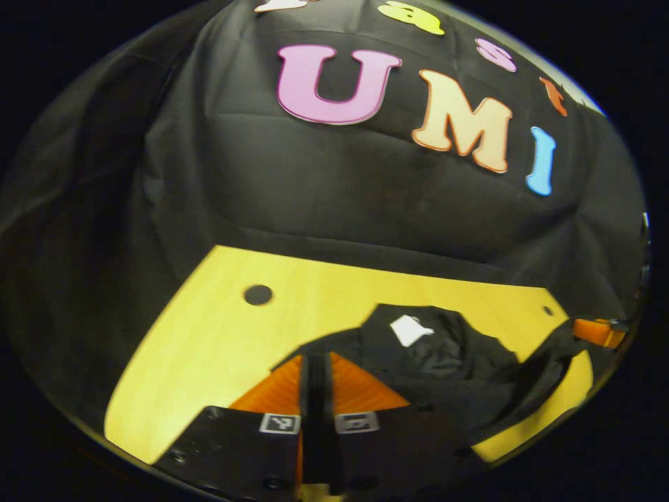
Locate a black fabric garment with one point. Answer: (451, 362)
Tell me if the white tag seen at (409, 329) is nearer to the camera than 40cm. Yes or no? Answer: yes
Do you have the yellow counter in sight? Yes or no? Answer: yes
